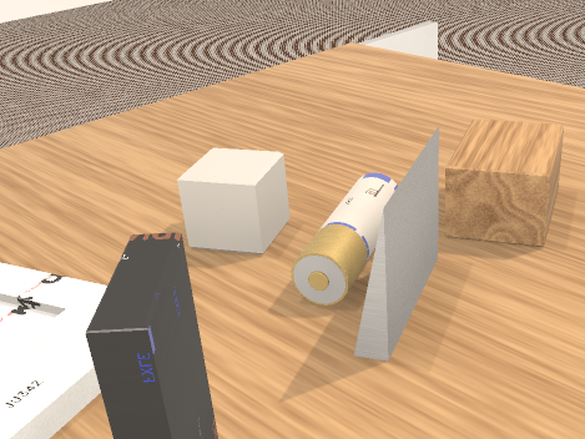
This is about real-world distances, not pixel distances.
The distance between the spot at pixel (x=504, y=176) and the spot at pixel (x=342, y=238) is 2.7 inches.
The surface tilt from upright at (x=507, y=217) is 0°.
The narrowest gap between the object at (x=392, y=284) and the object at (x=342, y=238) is 0.5 inches.
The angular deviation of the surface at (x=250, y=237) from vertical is 0°.
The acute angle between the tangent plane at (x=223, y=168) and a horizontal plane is 0°.
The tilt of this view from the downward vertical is 64°.
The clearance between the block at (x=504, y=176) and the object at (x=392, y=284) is 0.7 inches.
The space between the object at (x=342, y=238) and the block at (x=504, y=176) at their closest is 0.8 inches.
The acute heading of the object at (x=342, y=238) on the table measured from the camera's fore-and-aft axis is 24°.
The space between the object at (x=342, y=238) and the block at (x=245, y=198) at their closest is 0.9 inches.
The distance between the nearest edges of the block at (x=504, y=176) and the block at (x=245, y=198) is 2.6 inches.
